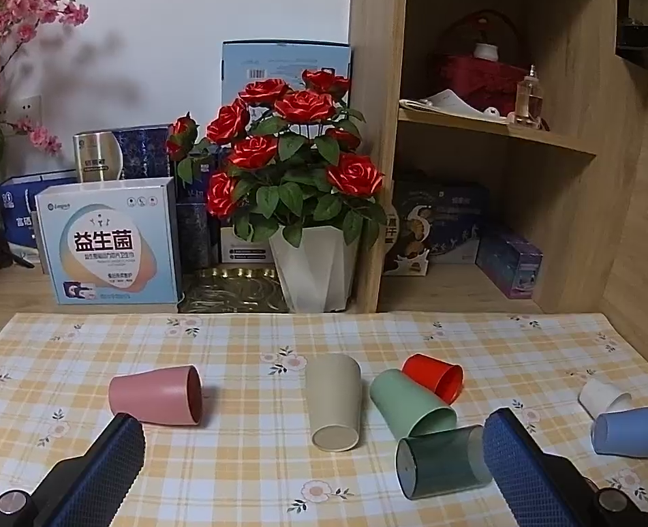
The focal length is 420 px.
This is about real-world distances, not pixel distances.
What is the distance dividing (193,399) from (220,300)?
0.357 m

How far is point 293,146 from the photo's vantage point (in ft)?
1.799

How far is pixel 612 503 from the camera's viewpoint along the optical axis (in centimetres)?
6.0

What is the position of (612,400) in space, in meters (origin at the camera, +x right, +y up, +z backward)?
(0.399, -0.179, -0.455)

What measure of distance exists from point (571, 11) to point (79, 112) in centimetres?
114.5

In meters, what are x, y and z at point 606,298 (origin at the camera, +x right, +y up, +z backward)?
(0.628, -0.067, -0.779)

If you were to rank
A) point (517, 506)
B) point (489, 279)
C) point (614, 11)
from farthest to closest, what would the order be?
1. point (489, 279)
2. point (614, 11)
3. point (517, 506)

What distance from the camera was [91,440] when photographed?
1.373 ft

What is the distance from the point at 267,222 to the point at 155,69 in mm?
537

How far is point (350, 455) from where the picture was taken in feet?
1.460

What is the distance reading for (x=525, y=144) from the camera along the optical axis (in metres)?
0.902

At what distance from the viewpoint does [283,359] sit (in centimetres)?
60.6

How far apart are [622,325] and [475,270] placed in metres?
0.402

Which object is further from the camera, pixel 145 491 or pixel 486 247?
pixel 486 247

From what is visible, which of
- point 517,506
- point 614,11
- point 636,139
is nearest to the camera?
point 517,506

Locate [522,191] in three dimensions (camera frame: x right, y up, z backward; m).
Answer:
(0.479, 0.180, -0.927)

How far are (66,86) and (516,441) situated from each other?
3.676 feet

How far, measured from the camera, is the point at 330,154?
1.816ft

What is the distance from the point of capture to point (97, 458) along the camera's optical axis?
0.078m

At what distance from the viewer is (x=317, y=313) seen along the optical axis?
2.402 ft

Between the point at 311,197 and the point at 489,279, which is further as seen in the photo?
the point at 489,279

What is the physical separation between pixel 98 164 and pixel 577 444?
97.0 cm

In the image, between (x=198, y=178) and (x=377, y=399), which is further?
(x=198, y=178)
